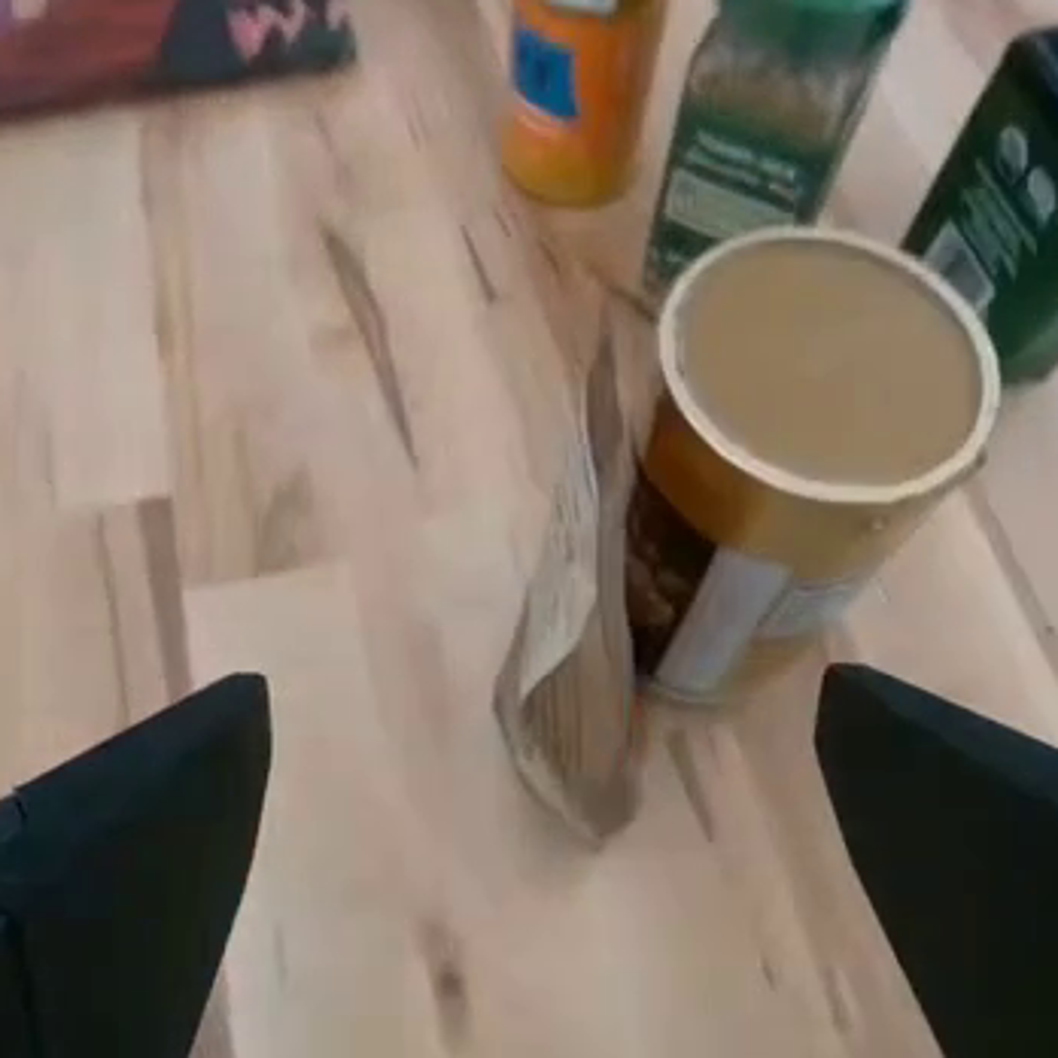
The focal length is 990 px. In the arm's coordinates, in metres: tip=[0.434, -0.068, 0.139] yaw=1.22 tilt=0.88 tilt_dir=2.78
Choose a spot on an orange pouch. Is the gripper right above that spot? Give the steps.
Orange pouch: pixel (570, 649)
Going straight down, the gripper lands at: (503, 932)
Offset right in the picture ≈ 0.009 m
Offset up in the picture ≈ 0.033 m
Picture right, in the arm's axes = (cos(yaw), sin(yaw)) = (cos(1.22), sin(1.22)) = (0.344, 0.939)
Picture up, in the arm's axes = (-sin(yaw), cos(yaw)) = (-0.939, 0.344)
Move = offset right × picture right + offset up × picture up = 0.009 × (0.344, 0.939) + 0.033 × (-0.939, 0.344) = (-0.028, 0.020) m
Goal = tip + move = (0.434, -0.068) + (-0.028, 0.020) = (0.406, -0.048) m
Length of the move = √((-0.028)² + 0.020²) = 0.034 m
Lined up (within 0.02 m)? 0.034 ≥ 0.02, so no
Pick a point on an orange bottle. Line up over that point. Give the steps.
Orange bottle: pixel (576, 86)
Going straight down, the gripper lands at: (503, 932)
Offset right in the picture ≈ 0.025 m
Offset up in the picture ≈ 0.223 m
Picture right, in the arm's axes = (cos(yaw), sin(yaw)) = (cos(1.22), sin(1.22)) = (0.344, 0.939)
Picture up, in the arm's axes = (-sin(yaw), cos(yaw)) = (-0.939, 0.344)
Move = offset right × picture right + offset up × picture up = 0.025 × (0.344, 0.939) + 0.223 × (-0.939, 0.344) = (-0.201, 0.100) m
Goal = tip + move = (0.434, -0.068) + (-0.201, 0.100) = (0.233, 0.032) m
Length of the move = √((-0.201)² + 0.100²) = 0.225 m
Already lined up (within 0.02 m)? 0.225 ≥ 0.02, so no
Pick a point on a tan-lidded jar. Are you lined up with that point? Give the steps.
Tan-lidded jar: pixel (819, 451)
Going straight down, the gripper lands at: (503, 932)
Offset right in the picture ≈ 0.049 m
Offset up in the picture ≈ 0.056 m
Picture right, in the arm's axes = (cos(yaw), sin(yaw)) = (cos(1.22), sin(1.22)) = (0.344, 0.939)
Picture up, in the arm's axes = (-sin(yaw), cos(yaw)) = (-0.939, 0.344)
Move = offset right × picture right + offset up × picture up = 0.049 × (0.344, 0.939) + 0.056 × (-0.939, 0.344) = (-0.036, 0.065) m
Goal = tip + move = (0.434, -0.068) + (-0.036, 0.065) = (0.398, -0.003) m
Length of the move = √((-0.036)² + 0.065²) = 0.074 m
Lined up (within 0.02 m)? 0.074 ≥ 0.02, so no
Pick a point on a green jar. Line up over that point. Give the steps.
Green jar: pixel (773, 132)
Going straight down, the gripper lands at: (503, 932)
Offset right in the picture ≈ 0.068 m
Offset up in the picture ≈ 0.174 m
Picture right, in the arm's axes = (cos(yaw), sin(yaw)) = (cos(1.22), sin(1.22)) = (0.344, 0.939)
Picture up, in the arm's axes = (-sin(yaw), cos(yaw)) = (-0.939, 0.344)
Move = offset right × picture right + offset up × picture up = 0.068 × (0.344, 0.939) + 0.174 × (-0.939, 0.344) = (-0.140, 0.124) m
Goal = tip + move = (0.434, -0.068) + (-0.140, 0.124) = (0.294, 0.056) m
Length of the move = √((-0.140)² + 0.124²) = 0.187 m
Already lined up (within 0.02 m)? 0.187 ≥ 0.02, so no
